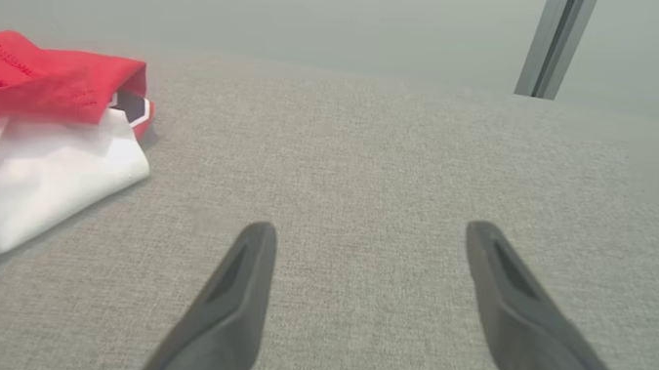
Operator: what is distance of pixel 457,329 to the camera
In millimetres, please.
Robot: 194 mm
Operator: Does pixel 328,249 lie farther from the camera than pixel 546,163?
Robot: no
Operator: Tell me how far into the scene pixel 137,204 sits, measured from the camera. In millimetres, please.
Robot: 237 mm
